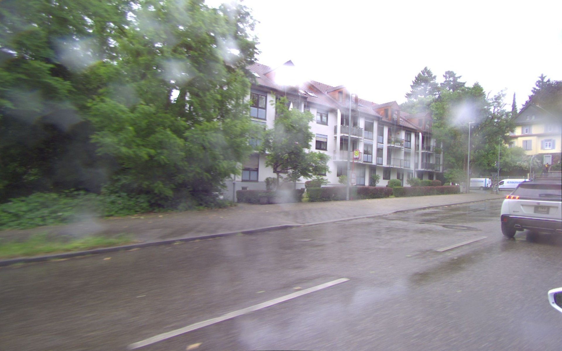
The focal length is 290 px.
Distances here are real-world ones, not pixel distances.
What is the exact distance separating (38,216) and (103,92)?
4.40 meters

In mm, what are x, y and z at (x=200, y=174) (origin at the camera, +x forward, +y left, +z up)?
(13004, 3746, 126)

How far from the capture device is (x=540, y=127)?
60555 mm

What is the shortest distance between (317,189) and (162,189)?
9.25 metres

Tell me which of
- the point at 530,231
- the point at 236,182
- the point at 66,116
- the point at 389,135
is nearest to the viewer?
the point at 530,231

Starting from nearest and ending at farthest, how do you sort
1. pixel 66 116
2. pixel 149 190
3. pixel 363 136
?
pixel 149 190, pixel 66 116, pixel 363 136

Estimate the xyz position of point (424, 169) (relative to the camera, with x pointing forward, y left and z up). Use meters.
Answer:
(46.60, -22.86, 1.32)

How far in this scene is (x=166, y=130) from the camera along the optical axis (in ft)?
33.7

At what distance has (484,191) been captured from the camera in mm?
7821

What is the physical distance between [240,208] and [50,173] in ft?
29.5

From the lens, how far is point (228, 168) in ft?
41.3

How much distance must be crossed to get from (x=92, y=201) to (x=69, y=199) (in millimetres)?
792

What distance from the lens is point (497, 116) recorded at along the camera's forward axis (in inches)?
1474

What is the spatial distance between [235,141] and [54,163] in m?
9.51

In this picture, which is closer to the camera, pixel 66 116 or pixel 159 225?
pixel 159 225

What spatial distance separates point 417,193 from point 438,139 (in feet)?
67.0

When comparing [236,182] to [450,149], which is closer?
[236,182]

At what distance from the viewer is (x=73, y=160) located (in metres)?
13.2

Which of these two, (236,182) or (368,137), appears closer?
(236,182)

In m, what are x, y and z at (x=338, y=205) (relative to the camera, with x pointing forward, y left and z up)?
(14.45, -2.79, -1.35)

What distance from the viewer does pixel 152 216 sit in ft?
29.4

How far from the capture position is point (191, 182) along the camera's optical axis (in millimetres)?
12853

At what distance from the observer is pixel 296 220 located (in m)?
9.70
